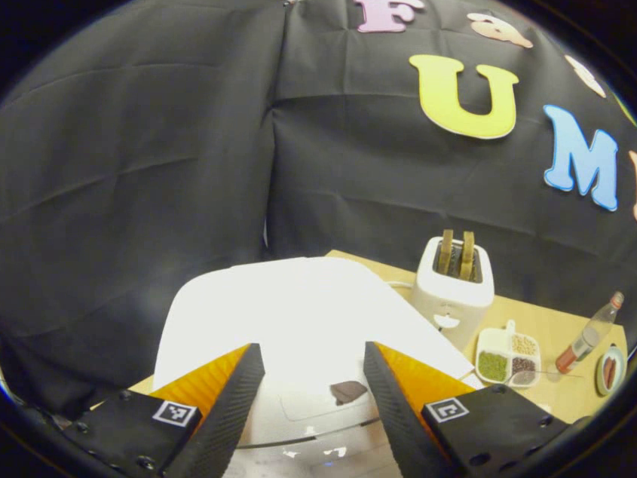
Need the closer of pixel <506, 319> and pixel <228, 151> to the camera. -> pixel <506, 319>
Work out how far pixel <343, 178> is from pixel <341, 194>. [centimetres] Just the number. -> 6.2
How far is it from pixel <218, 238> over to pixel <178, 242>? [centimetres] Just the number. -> 15.3
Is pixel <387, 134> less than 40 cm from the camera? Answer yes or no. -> No
